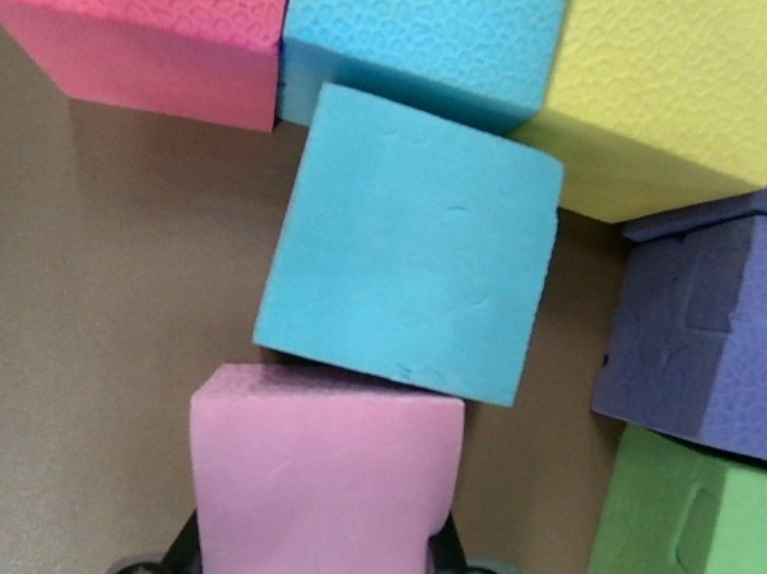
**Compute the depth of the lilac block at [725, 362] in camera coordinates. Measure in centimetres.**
14.3 cm

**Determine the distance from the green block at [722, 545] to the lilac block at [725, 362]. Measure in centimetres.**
4.6 cm

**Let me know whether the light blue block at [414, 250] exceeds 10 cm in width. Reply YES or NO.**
NO

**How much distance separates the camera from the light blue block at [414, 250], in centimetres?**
12.8 cm

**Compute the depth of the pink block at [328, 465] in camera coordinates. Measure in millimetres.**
126 mm

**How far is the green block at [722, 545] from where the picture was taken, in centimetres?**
14.5 cm

